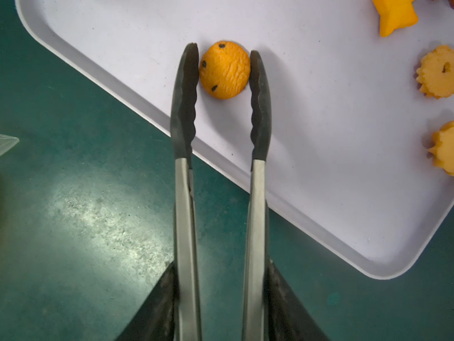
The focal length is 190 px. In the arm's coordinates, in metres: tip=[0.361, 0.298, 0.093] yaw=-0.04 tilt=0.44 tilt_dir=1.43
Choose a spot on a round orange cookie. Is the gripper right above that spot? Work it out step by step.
Round orange cookie: at (224, 68)
Where the gripper would land: (216, 224)
Offset right in the picture ~ 0.004 m
Offset up in the picture ~ 0.120 m
Picture right, in the arm's axes = (cos(yaw), sin(yaw)) = (cos(-0.04), sin(-0.04)) = (0.999, -0.040)
Picture up, in the arm's axes = (-sin(yaw), cos(yaw)) = (0.040, 0.999)
Move = offset right * picture right + offset up * picture up = 0.004 * (0.999, -0.040) + 0.120 * (0.040, 0.999) = (0.009, 0.120) m
Target = tip + move = (0.361, 0.298) + (0.009, 0.120) = (0.370, 0.418) m
Distance to move = sqrt(0.009**2 + 0.120**2) = 0.120 m
Lined up (within 0.02 m)? 0.120 >= 0.02, so no
